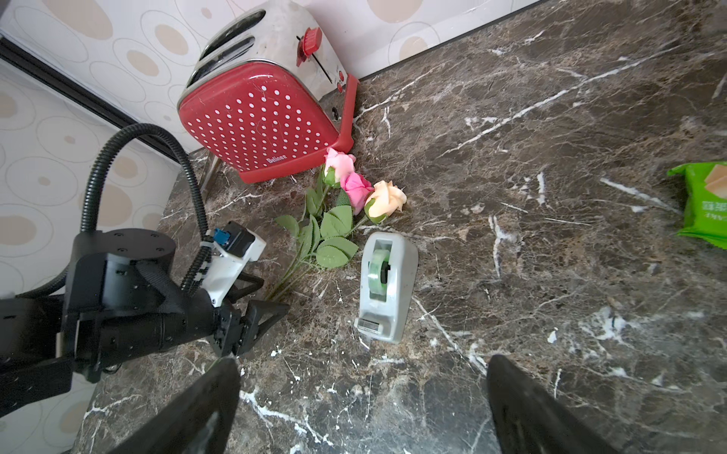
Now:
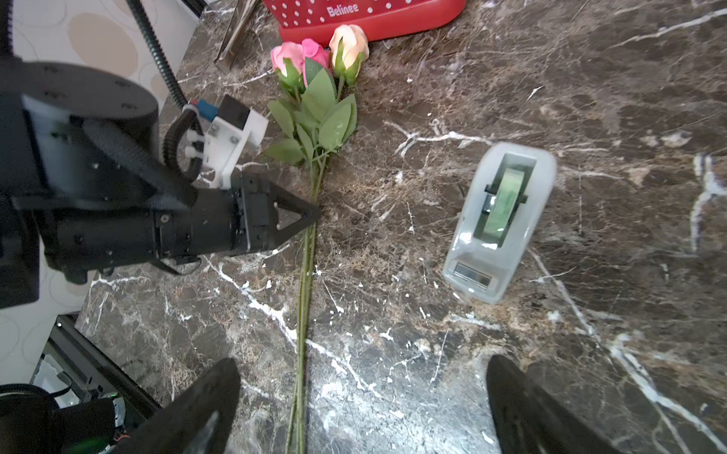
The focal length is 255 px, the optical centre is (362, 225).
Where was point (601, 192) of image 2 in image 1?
[446, 249]
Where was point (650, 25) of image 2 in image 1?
[454, 142]
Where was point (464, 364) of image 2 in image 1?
[385, 397]
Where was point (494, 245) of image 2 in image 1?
[380, 301]
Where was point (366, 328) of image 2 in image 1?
[317, 388]
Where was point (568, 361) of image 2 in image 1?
[447, 373]
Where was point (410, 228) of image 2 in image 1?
[339, 299]
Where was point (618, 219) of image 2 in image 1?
[458, 265]
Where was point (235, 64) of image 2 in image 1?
[209, 198]
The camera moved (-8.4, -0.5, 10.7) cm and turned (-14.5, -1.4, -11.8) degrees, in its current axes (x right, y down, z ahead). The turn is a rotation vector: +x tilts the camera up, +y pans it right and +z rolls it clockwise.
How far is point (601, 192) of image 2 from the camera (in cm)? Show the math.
Match in image 1: (446, 249)
Lens distortion: small
Without the rotation = (446, 249) rotated by (14.5, 1.4, 11.8) degrees = (453, 202)
Parallax in x = 453 - 601 = -148 px
Pixels from centre = 453 - 362 = 91 px
Depth = (focal length × move right - pixels from centre × move ahead) / parallax = (255 × (-8.4) - 91 × 10.7) / (-148) = (-2142 - 973.7) / (-148) = -3115.7 / (-148) = 21.1 cm
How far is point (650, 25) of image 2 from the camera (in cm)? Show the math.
Match in image 1: (454, 142)
Lens distortion: small, but non-square pixels can throw off triangulation
Estimated depth ≈ 22.6 cm
